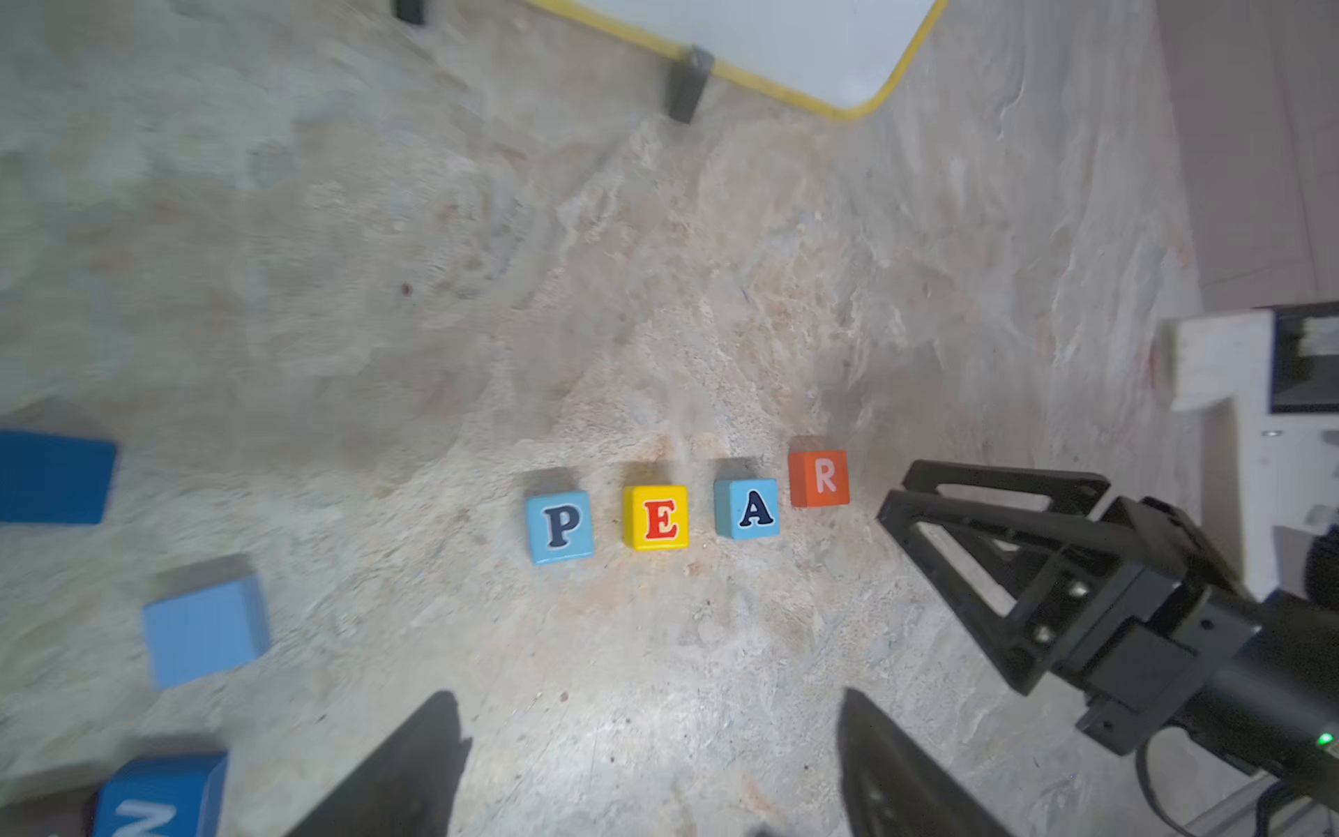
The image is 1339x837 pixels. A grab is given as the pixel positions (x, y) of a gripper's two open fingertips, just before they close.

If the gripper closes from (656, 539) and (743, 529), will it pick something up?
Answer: No

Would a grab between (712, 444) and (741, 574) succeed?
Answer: Yes

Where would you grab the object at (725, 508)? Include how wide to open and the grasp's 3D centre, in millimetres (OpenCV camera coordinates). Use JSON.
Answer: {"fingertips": [[698, 507], [780, 504]], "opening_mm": 50, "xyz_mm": [46, 36, 251]}

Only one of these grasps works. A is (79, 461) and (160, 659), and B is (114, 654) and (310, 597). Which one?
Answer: B

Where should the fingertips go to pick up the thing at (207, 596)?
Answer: [[129, 650], [298, 603]]

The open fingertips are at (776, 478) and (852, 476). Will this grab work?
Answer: Yes

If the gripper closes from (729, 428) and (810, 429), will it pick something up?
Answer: No

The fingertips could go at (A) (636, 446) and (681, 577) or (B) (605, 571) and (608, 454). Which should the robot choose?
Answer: A

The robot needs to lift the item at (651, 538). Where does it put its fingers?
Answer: [[602, 518], [698, 512]]

